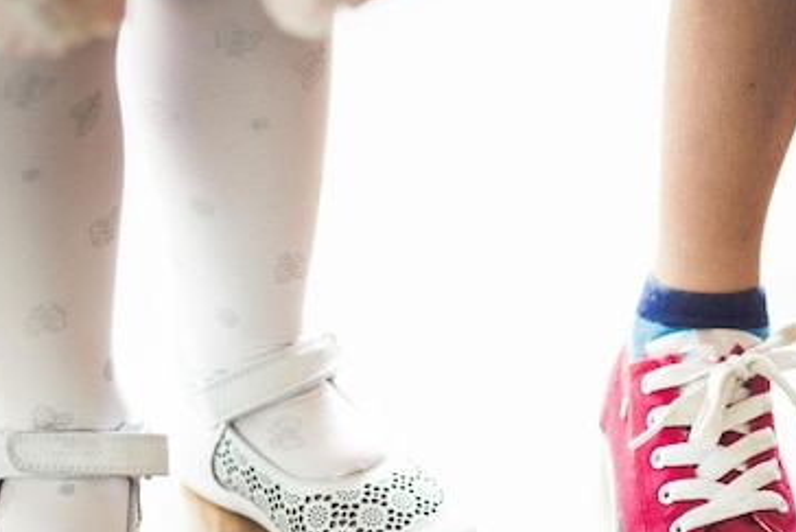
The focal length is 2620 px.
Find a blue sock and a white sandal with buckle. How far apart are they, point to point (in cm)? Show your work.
Blue sock: at (694, 314), depth: about 99.1 cm
White sandal with buckle: at (337, 515), depth: about 98.7 cm
Gap in the image plane: about 15.4 cm
Depth gap = 99.1 - 98.7 = 0.4 cm
Distance = sqrt(gap in the image plane^2 + depth gap^2) = sqrt(15.4^2 + 0.4^2) = 15.4 cm
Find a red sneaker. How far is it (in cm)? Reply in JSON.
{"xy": [711, 500], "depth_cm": 96.6}
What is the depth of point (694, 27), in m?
0.936
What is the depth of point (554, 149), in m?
1.304
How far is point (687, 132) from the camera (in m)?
0.958
